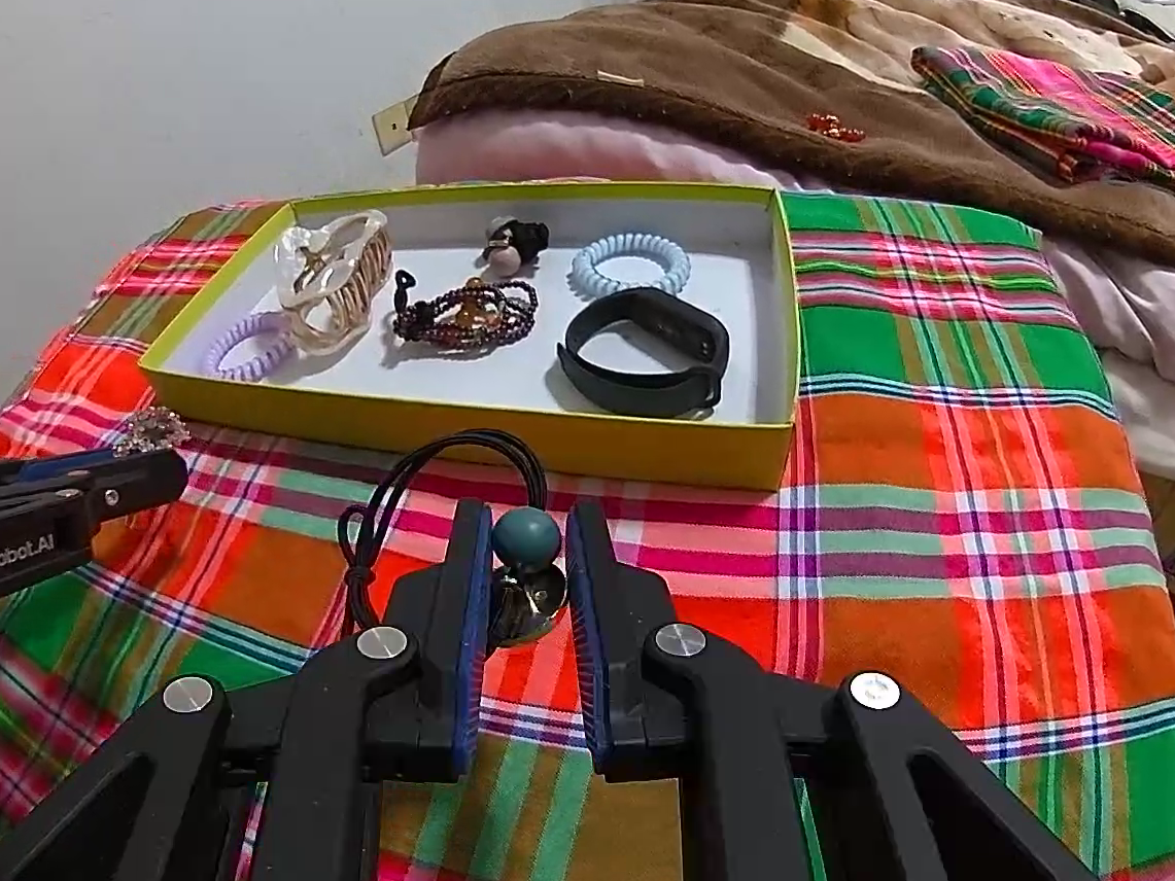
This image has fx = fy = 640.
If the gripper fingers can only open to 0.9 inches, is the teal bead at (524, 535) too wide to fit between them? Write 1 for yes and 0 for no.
0
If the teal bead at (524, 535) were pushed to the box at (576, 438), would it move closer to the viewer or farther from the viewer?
Farther
